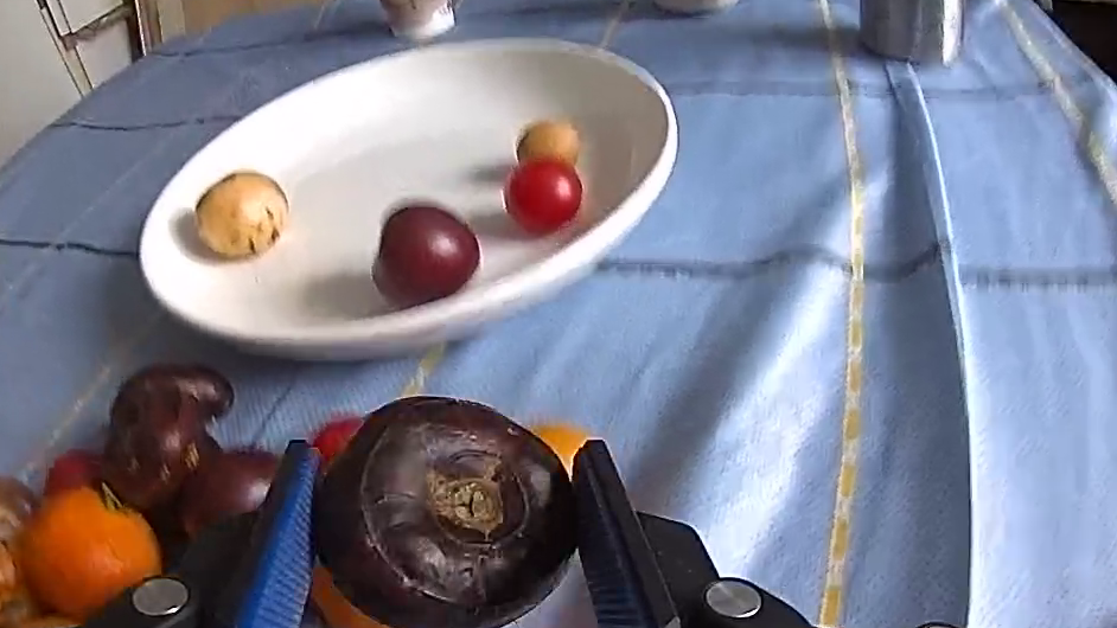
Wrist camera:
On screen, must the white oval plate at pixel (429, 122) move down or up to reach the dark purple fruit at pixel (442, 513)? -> down
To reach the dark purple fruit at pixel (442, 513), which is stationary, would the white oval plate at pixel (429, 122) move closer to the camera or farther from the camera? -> closer
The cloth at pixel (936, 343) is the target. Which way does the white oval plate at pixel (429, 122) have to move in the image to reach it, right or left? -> right
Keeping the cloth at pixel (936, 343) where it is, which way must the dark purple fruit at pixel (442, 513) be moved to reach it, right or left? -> right
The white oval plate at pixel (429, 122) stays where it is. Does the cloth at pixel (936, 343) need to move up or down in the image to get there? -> up
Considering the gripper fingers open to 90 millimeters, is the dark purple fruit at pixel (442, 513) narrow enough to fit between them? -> yes
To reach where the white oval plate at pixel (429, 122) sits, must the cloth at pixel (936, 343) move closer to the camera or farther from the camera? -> farther
